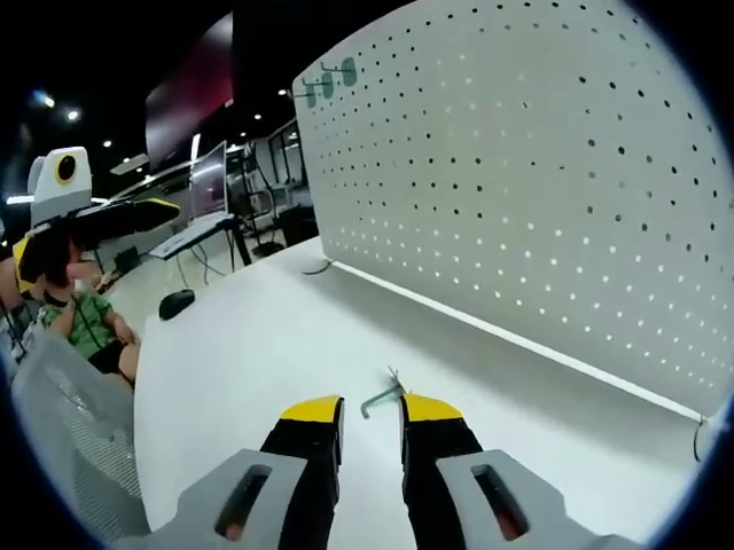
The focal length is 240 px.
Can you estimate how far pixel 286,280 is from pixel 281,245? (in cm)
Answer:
It comes to 302.3 cm.
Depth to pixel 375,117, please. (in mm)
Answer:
Pixel 375,117 sits about 235 mm away.
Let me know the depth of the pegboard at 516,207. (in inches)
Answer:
Estimated at 6.7 in.
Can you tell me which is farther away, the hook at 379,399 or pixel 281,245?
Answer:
Pixel 281,245, it's more distant.
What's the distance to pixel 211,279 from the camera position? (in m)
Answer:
I'd say 2.621 m.
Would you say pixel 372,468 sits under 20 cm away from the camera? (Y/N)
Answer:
Y
